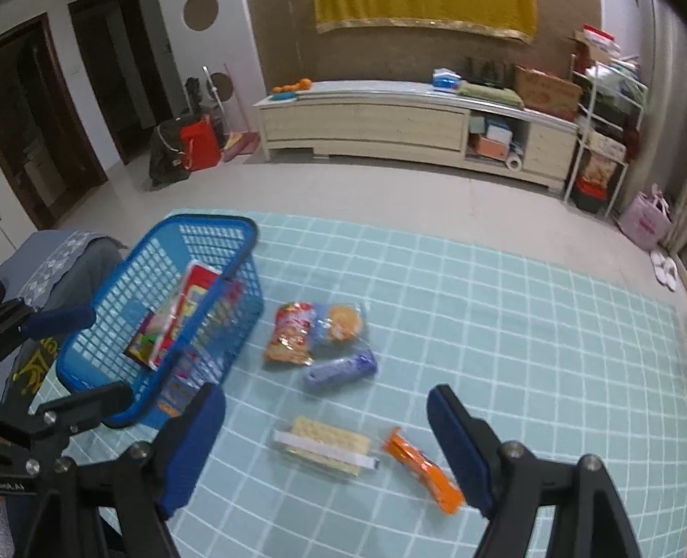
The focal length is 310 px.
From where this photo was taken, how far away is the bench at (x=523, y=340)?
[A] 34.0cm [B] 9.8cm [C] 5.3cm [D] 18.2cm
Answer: [A]
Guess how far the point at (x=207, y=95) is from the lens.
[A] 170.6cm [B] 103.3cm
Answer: [A]
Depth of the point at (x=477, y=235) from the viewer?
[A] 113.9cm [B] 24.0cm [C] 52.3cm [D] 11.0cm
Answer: [A]
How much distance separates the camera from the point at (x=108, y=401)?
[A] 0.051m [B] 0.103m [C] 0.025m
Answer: [B]
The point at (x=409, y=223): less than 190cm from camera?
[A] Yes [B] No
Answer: [A]
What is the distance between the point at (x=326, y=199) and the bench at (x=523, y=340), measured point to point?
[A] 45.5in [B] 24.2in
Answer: [A]
